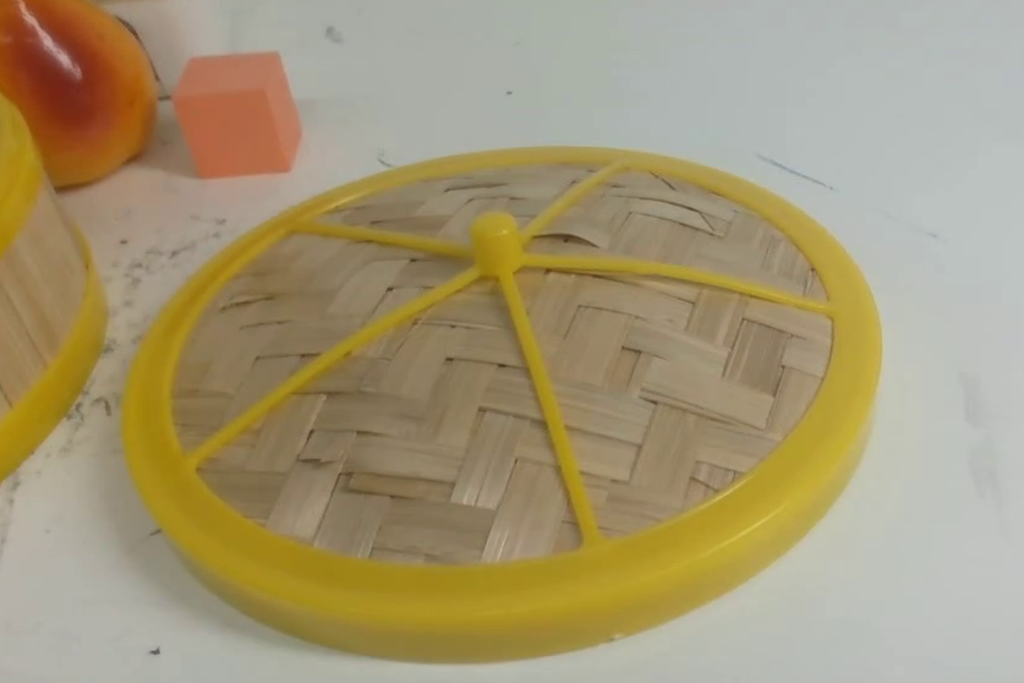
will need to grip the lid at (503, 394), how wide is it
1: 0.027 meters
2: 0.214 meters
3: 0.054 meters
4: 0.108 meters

2: 0.214 meters

